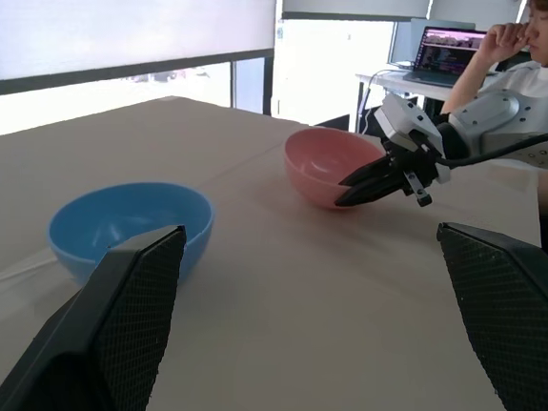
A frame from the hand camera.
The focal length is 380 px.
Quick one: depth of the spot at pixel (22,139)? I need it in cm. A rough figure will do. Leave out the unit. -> 64
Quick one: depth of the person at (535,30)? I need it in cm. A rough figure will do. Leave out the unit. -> 81
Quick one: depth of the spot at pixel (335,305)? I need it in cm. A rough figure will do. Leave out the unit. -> 31
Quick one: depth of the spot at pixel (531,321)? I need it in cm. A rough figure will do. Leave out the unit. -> 7
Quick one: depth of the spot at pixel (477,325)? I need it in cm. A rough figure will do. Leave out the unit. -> 8
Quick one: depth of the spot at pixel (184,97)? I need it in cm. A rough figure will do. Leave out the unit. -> 94
